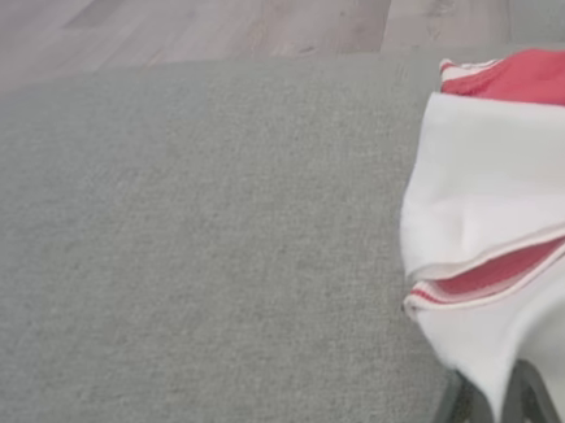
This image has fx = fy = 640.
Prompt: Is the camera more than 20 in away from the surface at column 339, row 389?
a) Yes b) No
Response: b)

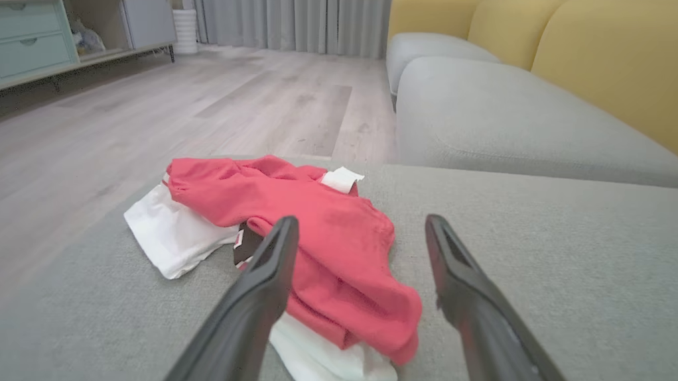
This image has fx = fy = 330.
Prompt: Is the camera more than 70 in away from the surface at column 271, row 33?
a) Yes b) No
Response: a)

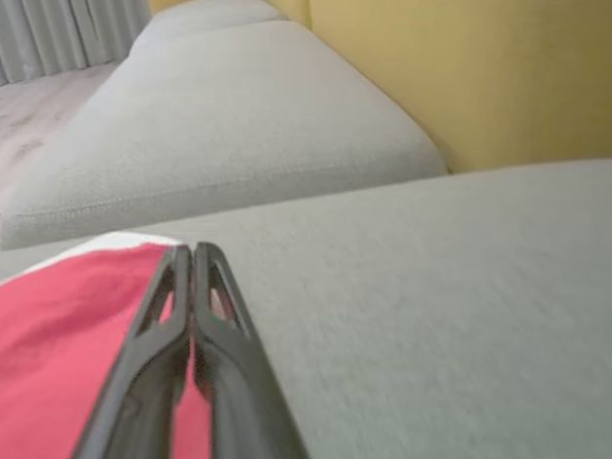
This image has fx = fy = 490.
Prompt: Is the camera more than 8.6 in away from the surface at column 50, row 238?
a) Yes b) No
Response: a)

